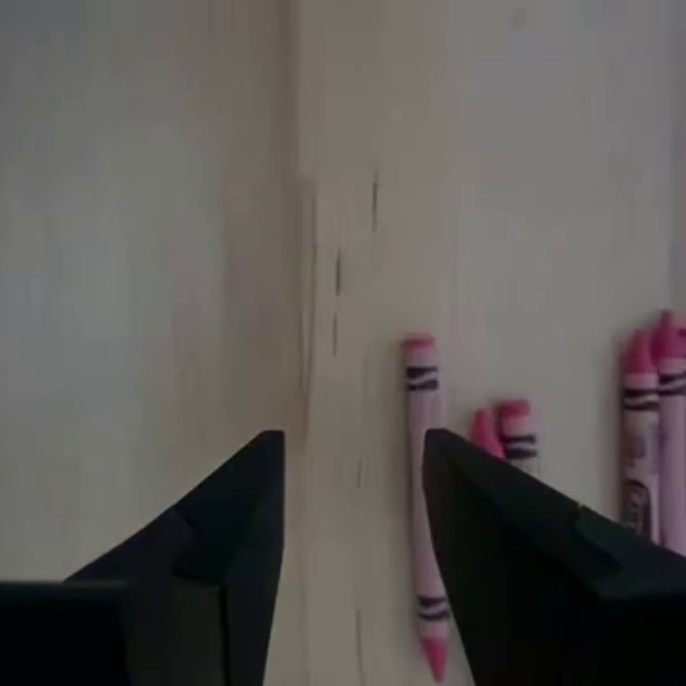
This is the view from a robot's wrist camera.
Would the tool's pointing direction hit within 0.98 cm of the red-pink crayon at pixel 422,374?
No.
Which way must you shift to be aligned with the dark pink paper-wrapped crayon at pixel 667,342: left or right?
The dark pink paper-wrapped crayon at pixel 667,342 lies to the gripper's right.
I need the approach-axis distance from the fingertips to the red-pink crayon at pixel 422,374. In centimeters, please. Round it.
Looking down the gripper's axis, the fingertips are behind the red-pink crayon at pixel 422,374 by 6 cm.
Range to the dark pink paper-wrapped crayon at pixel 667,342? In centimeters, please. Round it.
The range from the camera to the dark pink paper-wrapped crayon at pixel 667,342 is 18 cm.
